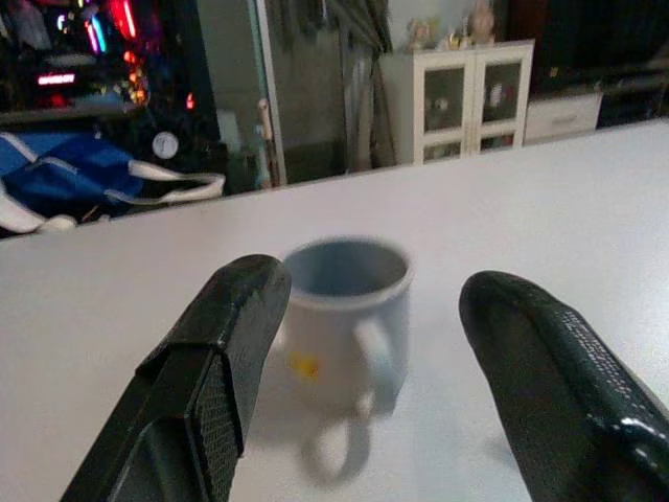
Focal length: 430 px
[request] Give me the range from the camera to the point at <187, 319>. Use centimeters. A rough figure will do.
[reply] 7
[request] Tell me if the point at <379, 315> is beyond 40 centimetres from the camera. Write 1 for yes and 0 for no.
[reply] 0
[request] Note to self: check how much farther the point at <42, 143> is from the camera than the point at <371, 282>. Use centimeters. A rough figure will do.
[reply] 37
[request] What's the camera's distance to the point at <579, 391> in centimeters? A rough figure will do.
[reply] 6
